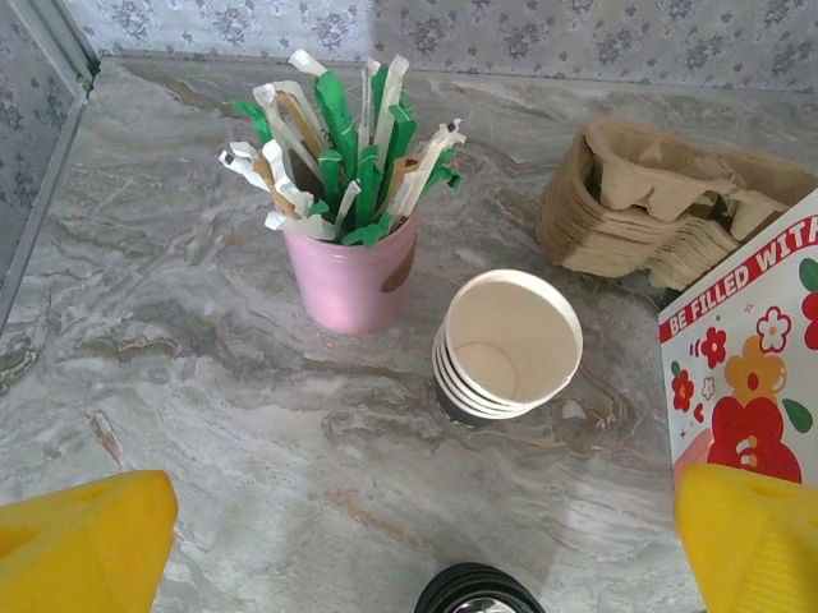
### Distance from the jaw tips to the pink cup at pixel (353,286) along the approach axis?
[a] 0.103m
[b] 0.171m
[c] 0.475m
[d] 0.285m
[d] 0.285m

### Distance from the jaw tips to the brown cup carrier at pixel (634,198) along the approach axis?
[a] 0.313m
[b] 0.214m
[a] 0.313m

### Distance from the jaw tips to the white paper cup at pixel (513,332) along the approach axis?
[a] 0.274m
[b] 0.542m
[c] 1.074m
[a] 0.274m

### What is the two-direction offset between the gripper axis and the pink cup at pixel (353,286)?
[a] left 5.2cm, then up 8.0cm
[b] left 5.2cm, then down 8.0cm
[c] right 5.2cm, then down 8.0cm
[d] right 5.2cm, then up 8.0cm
[b] left 5.2cm, then down 8.0cm

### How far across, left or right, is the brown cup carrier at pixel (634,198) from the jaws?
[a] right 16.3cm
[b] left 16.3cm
[a] right 16.3cm

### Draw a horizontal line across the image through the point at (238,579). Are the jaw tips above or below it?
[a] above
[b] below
[a] above

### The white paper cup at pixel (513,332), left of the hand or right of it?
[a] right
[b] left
[a] right

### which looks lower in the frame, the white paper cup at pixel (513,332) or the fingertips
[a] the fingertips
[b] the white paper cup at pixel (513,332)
[a] the fingertips

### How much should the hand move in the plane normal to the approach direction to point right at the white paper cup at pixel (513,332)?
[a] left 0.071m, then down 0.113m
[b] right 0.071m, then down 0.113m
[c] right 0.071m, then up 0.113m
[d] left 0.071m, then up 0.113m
[b] right 0.071m, then down 0.113m

